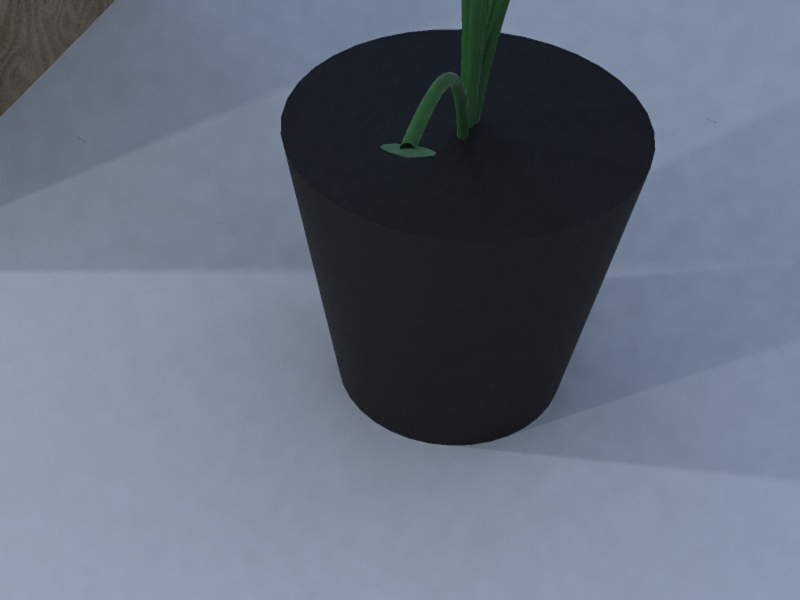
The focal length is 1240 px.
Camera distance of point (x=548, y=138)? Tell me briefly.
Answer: About 407 millimeters from the camera.
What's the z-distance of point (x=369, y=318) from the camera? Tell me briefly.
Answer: 412 millimeters, roughly.
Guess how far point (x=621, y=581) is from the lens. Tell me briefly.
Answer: About 412 millimeters.
